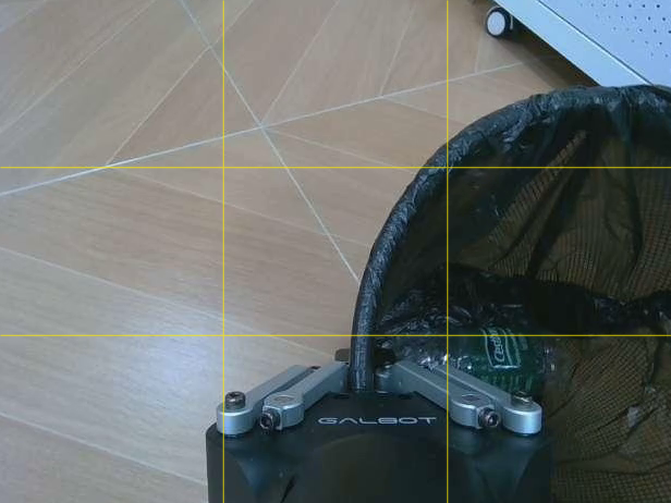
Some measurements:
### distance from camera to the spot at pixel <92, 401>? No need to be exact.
38 centimetres.

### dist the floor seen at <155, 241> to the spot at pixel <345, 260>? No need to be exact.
22 centimetres.

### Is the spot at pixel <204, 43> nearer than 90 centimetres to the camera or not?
Yes.

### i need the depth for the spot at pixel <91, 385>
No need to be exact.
39 centimetres.

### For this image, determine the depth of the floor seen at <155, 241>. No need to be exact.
48 centimetres.

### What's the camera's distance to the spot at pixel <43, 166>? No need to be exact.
52 centimetres.

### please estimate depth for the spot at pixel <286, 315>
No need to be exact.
45 centimetres.

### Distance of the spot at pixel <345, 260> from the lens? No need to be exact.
50 centimetres.

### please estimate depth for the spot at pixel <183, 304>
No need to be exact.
45 centimetres.

